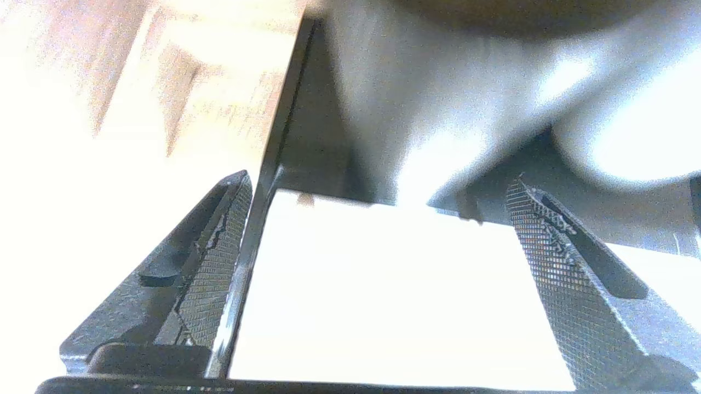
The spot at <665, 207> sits 17 centimetres from the camera.
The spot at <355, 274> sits 17 centimetres from the camera.
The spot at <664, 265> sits 16 centimetres from the camera.
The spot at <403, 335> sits 16 centimetres from the camera.
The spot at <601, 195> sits 18 centimetres from the camera.
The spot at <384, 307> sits 16 centimetres from the camera.
